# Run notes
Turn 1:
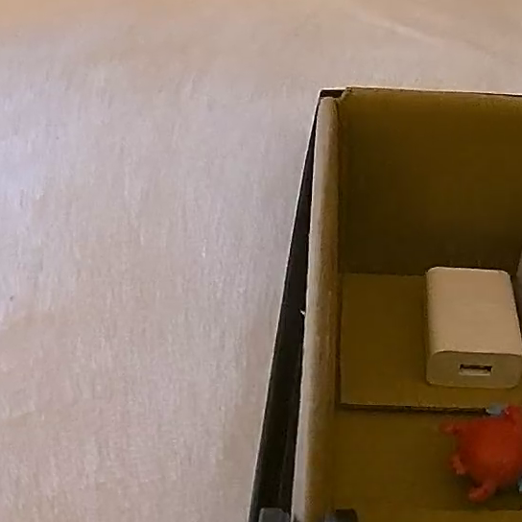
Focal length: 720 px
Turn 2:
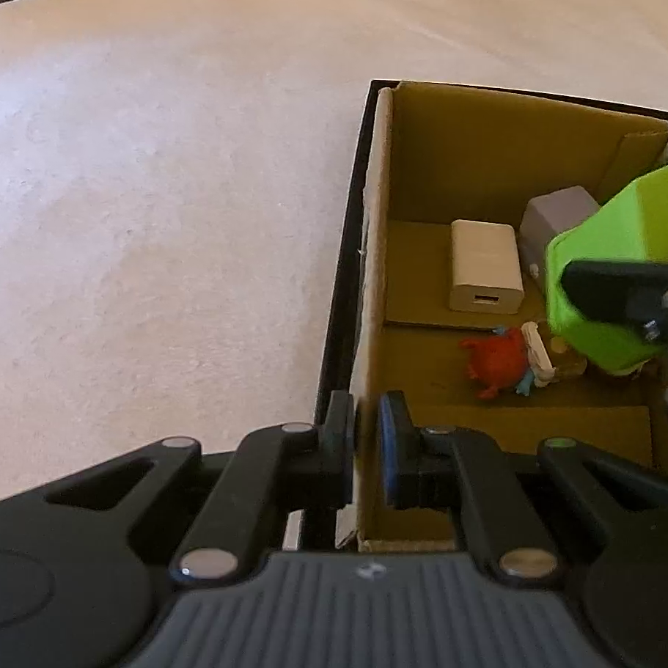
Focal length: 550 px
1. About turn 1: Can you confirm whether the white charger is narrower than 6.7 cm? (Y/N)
Y
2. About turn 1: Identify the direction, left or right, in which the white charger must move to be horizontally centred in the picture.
Left
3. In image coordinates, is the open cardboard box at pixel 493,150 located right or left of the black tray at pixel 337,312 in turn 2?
Right
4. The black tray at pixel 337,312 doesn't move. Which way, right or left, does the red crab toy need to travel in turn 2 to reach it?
Left
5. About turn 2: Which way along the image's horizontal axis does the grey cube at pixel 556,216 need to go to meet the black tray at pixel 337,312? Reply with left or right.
Left
